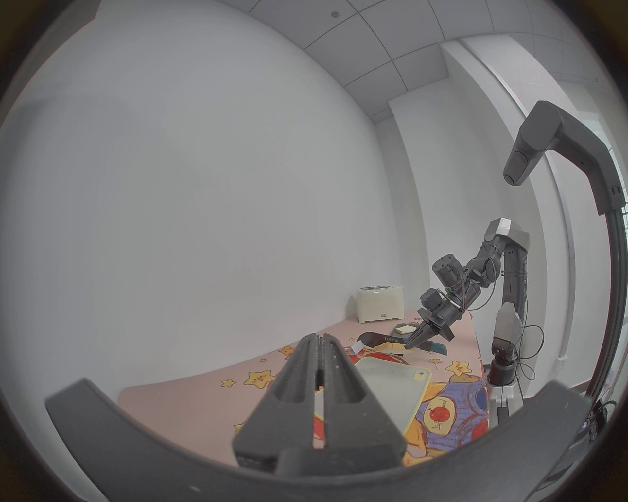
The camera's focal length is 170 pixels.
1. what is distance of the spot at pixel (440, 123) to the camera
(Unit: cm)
129.7 cm
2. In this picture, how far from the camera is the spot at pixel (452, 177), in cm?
128.3 cm
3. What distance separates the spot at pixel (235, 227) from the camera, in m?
0.495 m
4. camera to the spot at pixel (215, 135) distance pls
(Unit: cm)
44.9 cm
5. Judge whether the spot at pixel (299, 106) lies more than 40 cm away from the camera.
yes
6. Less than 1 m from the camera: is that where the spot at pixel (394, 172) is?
no
